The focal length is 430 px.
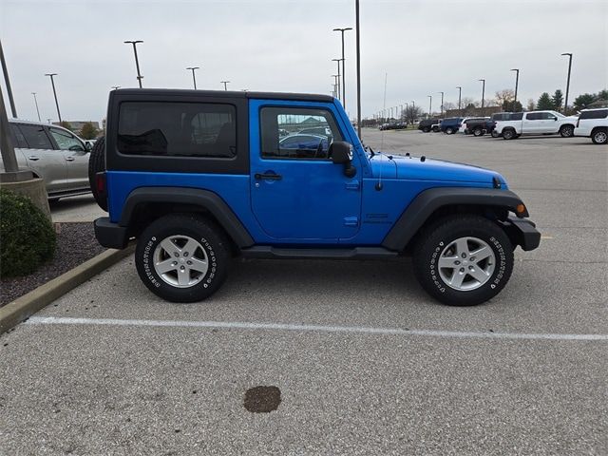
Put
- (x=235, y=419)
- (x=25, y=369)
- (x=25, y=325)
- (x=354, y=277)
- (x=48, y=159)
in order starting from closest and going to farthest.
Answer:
(x=235, y=419)
(x=25, y=369)
(x=25, y=325)
(x=354, y=277)
(x=48, y=159)

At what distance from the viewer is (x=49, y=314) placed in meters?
3.74

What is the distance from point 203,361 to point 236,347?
0.90 ft

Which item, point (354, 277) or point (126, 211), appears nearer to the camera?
point (126, 211)

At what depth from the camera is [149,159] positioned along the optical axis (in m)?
3.84

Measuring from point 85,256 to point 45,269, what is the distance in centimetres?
52

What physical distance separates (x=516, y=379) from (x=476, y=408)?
470 millimetres

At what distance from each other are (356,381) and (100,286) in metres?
2.95

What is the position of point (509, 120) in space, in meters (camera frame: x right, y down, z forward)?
(15.30, -8.02, 32.06)

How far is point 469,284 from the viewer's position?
12.8 feet

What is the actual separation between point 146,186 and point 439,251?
8.78 feet

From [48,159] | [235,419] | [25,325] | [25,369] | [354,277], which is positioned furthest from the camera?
[48,159]

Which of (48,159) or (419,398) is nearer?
(419,398)

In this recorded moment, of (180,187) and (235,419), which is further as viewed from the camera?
(180,187)

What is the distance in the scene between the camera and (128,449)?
87.7 inches

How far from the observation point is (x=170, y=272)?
4.03 metres

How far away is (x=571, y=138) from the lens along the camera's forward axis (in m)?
29.5

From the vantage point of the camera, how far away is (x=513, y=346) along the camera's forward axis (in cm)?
320

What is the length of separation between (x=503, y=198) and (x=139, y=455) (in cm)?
334

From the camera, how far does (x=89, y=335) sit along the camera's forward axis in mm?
3389

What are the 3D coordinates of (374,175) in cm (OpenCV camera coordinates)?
(63, -47, 384)

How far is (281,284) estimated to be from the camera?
4465 millimetres

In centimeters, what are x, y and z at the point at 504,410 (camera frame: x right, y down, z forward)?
(117, 106, 250)
